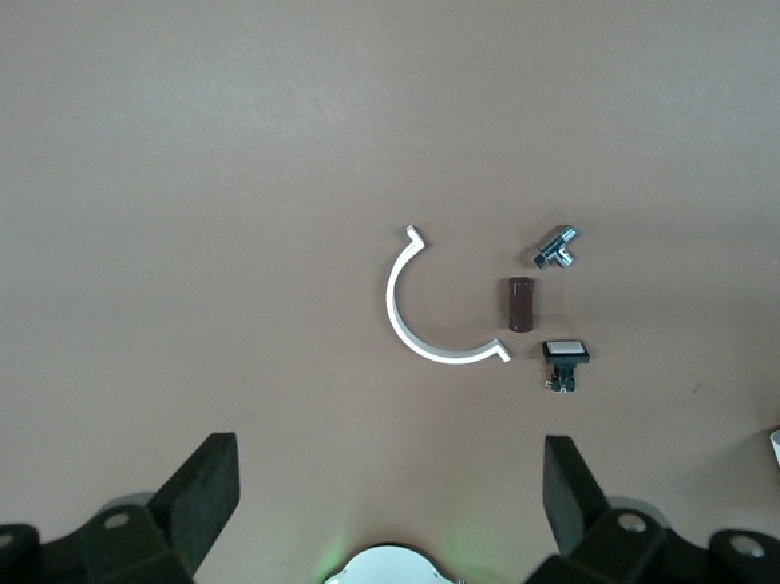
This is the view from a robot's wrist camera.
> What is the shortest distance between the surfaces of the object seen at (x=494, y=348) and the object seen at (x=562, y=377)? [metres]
0.04
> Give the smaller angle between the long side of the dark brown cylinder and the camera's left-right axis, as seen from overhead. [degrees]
87
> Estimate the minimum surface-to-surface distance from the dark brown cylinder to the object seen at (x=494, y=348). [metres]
0.02
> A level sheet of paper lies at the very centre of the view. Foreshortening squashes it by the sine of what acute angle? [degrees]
73
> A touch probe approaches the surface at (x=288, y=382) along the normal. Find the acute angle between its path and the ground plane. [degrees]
90
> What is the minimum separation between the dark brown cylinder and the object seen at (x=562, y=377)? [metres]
0.03
